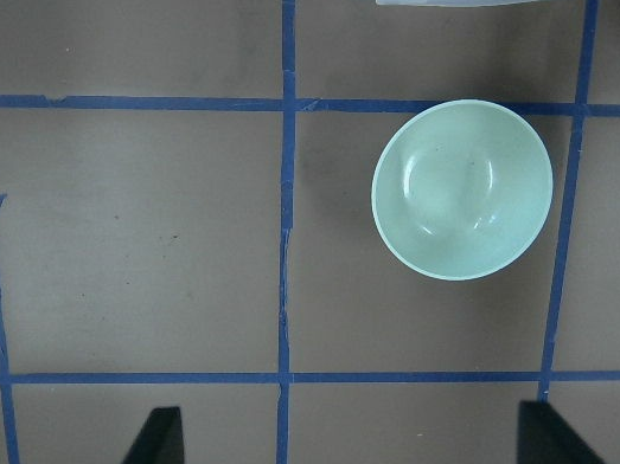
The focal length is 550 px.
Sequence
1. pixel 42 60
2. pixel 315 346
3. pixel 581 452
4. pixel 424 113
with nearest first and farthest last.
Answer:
pixel 581 452
pixel 424 113
pixel 42 60
pixel 315 346

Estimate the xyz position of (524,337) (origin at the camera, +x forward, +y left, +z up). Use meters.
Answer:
(0.499, -0.193, -0.095)

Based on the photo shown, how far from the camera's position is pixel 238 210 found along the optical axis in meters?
0.46

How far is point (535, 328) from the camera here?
498mm

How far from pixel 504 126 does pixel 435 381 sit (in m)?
0.24

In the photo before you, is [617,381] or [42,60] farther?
[617,381]

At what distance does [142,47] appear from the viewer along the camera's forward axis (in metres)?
0.42

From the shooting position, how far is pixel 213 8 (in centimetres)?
41.8

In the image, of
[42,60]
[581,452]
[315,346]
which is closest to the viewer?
[581,452]

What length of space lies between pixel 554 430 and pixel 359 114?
34.5cm

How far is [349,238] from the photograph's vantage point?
469mm

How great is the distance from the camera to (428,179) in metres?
0.45

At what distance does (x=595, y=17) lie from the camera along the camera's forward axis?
17.00 inches

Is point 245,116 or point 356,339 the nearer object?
point 245,116

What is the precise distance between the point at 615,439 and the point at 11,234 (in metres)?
0.58

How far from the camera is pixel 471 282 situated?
48.4 cm

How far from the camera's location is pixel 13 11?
0.41 meters

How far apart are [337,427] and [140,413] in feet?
0.59

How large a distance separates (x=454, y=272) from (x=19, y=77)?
14.56 inches

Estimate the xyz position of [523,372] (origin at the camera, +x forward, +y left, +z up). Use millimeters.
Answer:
(508, -195, -128)

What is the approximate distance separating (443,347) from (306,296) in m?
0.13

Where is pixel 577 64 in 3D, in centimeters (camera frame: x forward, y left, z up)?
(44.1, -21.5, 13.5)
